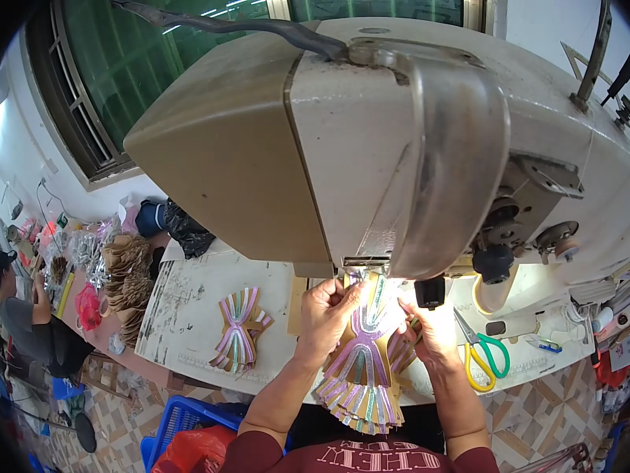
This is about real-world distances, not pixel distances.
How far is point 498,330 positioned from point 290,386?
0.41 m

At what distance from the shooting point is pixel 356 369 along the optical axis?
0.886 feet

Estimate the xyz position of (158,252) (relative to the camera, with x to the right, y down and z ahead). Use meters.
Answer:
(-0.533, 0.050, 0.696)

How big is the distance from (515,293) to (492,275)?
30.9 centimetres

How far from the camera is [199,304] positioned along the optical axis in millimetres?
500

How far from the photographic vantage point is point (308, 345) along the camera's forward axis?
0.26 m

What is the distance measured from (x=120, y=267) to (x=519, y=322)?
109.4 cm

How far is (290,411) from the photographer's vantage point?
0.932 feet

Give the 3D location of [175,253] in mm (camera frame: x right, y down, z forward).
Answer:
(-394, 46, 597)

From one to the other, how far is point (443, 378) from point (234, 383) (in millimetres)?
367

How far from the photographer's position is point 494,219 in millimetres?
77

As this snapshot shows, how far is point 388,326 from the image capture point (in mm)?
259

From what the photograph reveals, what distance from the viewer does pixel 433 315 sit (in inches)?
9.61

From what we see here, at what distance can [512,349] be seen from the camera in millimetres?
322

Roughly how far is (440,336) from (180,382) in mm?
650

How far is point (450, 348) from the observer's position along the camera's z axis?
230 mm

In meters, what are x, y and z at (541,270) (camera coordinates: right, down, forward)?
(0.304, 0.045, 0.214)
